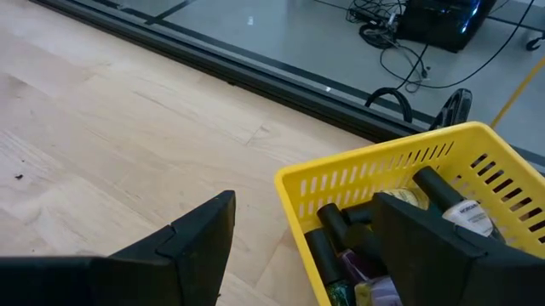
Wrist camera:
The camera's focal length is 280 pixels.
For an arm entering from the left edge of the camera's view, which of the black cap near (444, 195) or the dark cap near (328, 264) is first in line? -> the dark cap
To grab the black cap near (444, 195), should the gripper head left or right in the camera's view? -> right
